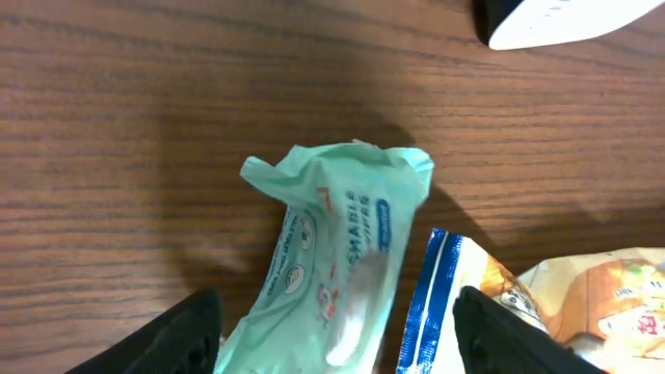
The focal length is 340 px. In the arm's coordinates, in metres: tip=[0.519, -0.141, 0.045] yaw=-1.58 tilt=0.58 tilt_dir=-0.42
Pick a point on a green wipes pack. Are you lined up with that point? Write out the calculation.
Green wipes pack: at (333, 249)
Where the gripper would land: (331, 305)
Gap right in the picture ≈ 0.001 m
Gap up in the picture ≈ 0.015 m
Picture right, in the arm's axes = (cos(yaw), sin(yaw)) = (cos(-1.58), sin(-1.58)) = (-0.009, -1.000)
Picture up, in the arm's axes = (-sin(yaw), cos(yaw)) = (1.000, -0.009)
Move = gap right × picture right + gap up × picture up = 0.001 × (-0.009, -1.000) + 0.015 × (1.000, -0.009) = (0.015, -0.001) m
New position = tip + move = (0.519, -0.141) + (0.015, -0.001) = (0.534, -0.142) m
Distance to move = √(0.015² + (-0.001)²) = 0.015 m
Lined up (within 0.02 m)? 0.015 < 0.02, so yes
